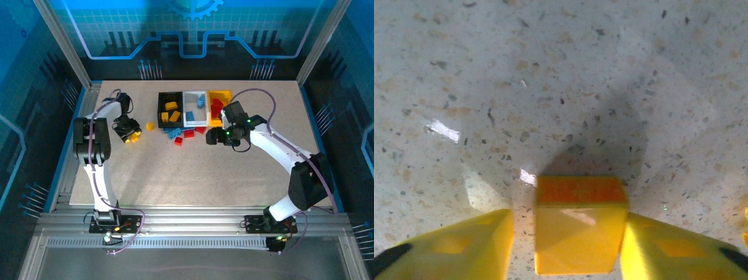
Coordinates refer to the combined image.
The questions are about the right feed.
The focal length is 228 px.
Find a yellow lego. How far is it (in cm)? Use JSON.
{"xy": [578, 230], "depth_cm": 7.9}
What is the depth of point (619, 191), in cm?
8.0
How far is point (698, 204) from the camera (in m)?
0.097
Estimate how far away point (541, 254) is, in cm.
8.4
